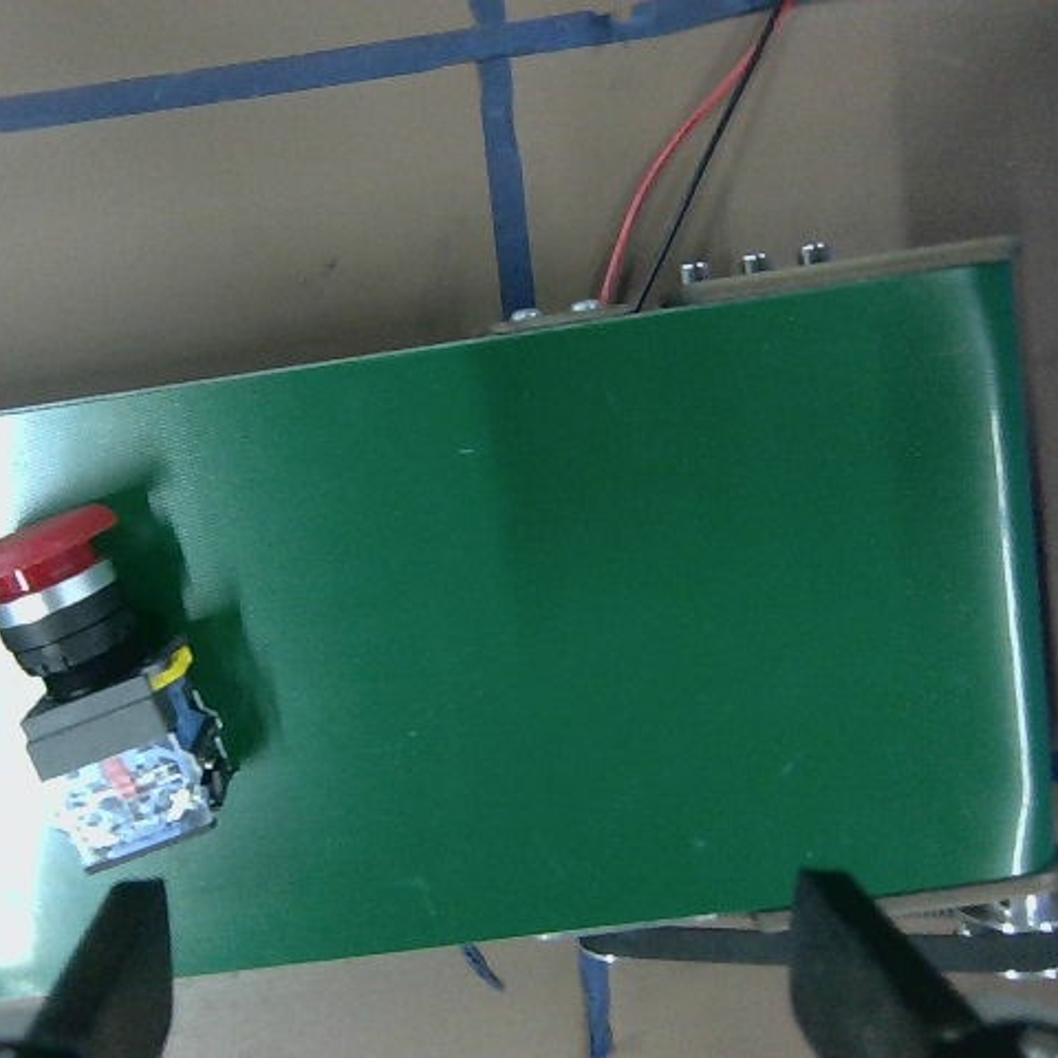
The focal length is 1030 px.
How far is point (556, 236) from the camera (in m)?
0.288
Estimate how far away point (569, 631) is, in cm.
23.4
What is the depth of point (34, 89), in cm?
29.2
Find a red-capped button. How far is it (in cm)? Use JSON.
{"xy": [45, 552], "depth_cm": 22.1}
